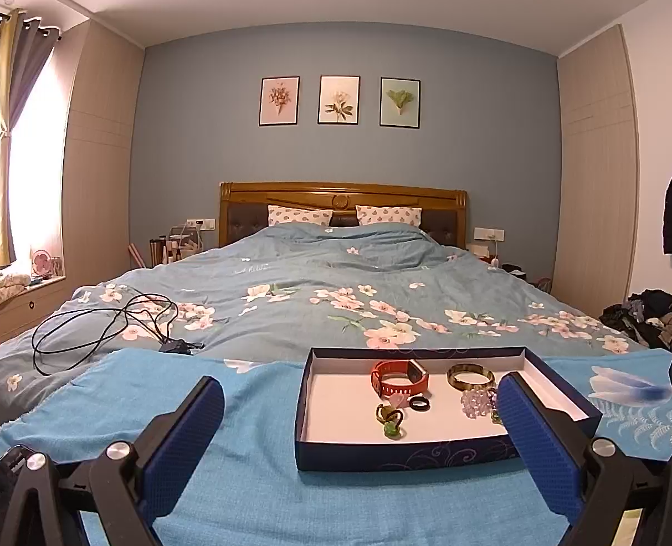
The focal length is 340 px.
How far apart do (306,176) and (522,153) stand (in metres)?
1.70

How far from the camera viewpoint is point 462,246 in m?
2.35

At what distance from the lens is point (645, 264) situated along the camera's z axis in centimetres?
136.9

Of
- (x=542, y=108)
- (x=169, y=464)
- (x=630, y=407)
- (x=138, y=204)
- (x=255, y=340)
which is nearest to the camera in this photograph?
(x=169, y=464)

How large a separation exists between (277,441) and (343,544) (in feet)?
0.41

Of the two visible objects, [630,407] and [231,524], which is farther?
[630,407]

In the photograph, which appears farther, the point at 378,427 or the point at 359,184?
the point at 359,184

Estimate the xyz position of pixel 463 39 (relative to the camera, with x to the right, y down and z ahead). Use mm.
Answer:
(986, -1900, 2140)

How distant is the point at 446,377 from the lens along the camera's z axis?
39.6 centimetres

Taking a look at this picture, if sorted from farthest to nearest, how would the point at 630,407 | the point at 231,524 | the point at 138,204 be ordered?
1. the point at 138,204
2. the point at 630,407
3. the point at 231,524

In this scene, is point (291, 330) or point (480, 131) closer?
point (291, 330)

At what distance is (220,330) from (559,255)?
2.63 metres

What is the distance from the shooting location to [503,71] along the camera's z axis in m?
2.16

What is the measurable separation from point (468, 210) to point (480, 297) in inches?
57.35

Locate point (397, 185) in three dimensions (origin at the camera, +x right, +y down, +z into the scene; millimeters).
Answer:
(435, -631, 2364)

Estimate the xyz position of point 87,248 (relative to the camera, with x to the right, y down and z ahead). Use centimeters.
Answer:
(-188.1, -19.1, 206.7)

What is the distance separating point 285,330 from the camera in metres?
0.67

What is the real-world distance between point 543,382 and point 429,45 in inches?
105.98

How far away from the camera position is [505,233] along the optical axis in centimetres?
241.7

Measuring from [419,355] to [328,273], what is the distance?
789 millimetres

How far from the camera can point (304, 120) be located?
7.732 ft

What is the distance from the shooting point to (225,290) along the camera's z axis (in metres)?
1.06

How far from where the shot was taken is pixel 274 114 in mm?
2359
